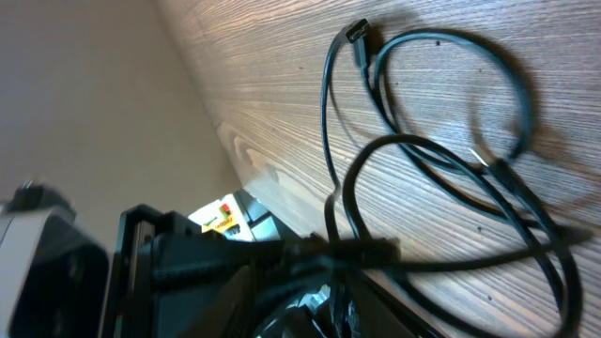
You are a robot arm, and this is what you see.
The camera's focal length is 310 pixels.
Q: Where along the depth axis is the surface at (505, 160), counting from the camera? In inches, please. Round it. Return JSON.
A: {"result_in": 7}
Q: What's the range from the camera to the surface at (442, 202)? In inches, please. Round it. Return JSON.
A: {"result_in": 9}
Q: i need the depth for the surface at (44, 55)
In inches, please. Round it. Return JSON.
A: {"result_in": 23}
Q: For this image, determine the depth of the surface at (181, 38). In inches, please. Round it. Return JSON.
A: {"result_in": 25}
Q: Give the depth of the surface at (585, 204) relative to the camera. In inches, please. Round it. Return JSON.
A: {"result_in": 6}
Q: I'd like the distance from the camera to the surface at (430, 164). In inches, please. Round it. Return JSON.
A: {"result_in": 9}
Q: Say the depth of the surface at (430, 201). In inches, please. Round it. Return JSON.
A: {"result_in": 10}
